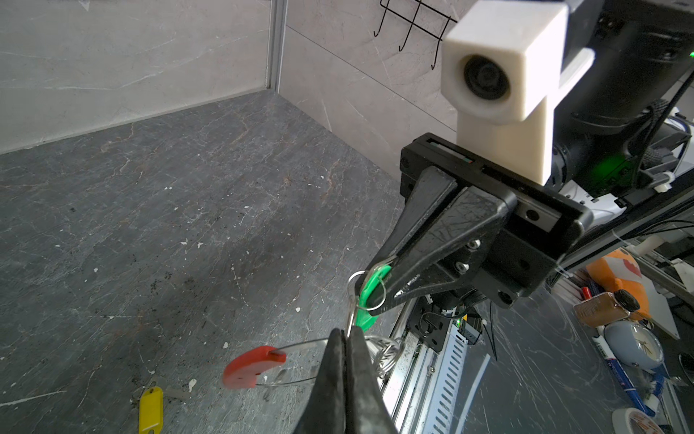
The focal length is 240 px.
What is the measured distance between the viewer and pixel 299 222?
52.3 cm

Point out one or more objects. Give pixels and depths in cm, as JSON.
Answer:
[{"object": "green key tag", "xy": [365, 319], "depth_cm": 12.5}]

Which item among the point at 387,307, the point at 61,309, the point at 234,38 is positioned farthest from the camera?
the point at 234,38

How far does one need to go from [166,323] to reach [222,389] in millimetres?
119

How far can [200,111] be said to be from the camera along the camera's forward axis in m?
0.653

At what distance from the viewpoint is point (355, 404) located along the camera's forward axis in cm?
6.5

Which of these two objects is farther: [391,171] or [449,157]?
[391,171]

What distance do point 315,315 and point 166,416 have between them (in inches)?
8.32

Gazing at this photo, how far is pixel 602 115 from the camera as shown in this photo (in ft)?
0.452

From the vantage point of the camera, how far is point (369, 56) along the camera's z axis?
0.673 metres

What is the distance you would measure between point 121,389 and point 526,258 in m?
0.438

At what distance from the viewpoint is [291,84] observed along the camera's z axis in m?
0.858

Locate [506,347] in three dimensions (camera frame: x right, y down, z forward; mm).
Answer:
(319, 264, 483)

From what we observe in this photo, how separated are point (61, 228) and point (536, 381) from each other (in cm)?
84.9

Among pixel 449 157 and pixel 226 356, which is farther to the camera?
pixel 226 356

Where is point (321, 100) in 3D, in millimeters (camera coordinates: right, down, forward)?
(-84, -332, 822)

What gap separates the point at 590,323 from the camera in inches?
22.66

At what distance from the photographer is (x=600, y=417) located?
0.446 metres
